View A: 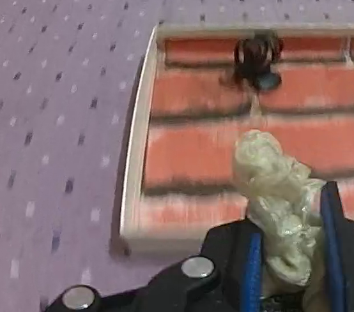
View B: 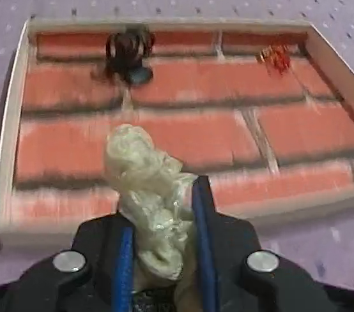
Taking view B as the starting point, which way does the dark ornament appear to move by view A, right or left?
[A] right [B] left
A
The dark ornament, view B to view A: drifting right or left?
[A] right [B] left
A
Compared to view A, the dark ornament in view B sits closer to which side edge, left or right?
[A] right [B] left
B
